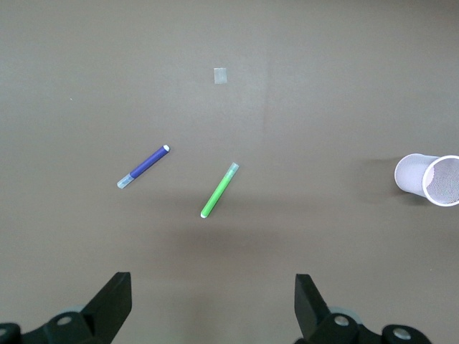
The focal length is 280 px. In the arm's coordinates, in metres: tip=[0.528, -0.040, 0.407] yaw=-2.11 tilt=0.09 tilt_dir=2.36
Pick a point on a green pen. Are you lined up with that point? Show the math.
Green pen: at (212, 201)
Where the gripper would land: (230, 171)
Gap right in the image ≈ -0.038 m
Gap up in the image ≈ -0.060 m
Image right, in the arm's axes = (cos(yaw), sin(yaw)) = (cos(-2.11), sin(-2.11)) = (-0.513, -0.858)
Image up, in the arm's axes = (-sin(yaw), cos(yaw)) = (0.858, -0.513)
Move = gap right × image right + gap up × image up = -0.038 × (-0.513, -0.858) + (-0.060) × (0.858, -0.513) = (-0.032, 0.063) m
Goal = tip + move = (0.528, -0.040) + (-0.032, 0.063) = (0.496, 0.023) m
Length of the move = √((-0.032)² + 0.063²) = 0.071 m
Lined up (within 0.02 m)? 0.071 ≥ 0.02, so no
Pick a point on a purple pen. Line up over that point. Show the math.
Purple pen: at (163, 150)
Where the gripper would land: (230, 171)
Gap right in the image ≈ -0.137 m
Gap up in the image ≈ 0.045 m
Image right, in the arm's axes = (cos(yaw), sin(yaw)) = (cos(-2.11), sin(-2.11)) = (-0.513, -0.858)
Image up, in the arm's axes = (-sin(yaw), cos(yaw)) = (0.858, -0.513)
Move = gap right × image right + gap up × image up = -0.137 × (-0.513, -0.858) + 0.045 × (0.858, -0.513) = (0.109, 0.094) m
Goal = tip + move = (0.528, -0.040) + (0.109, 0.094) = (0.637, 0.054) m
Length of the move = √(0.109² + 0.094²) = 0.144 m
Lined up to begin with (within 0.02 m)? 0.144 ≥ 0.02, so no
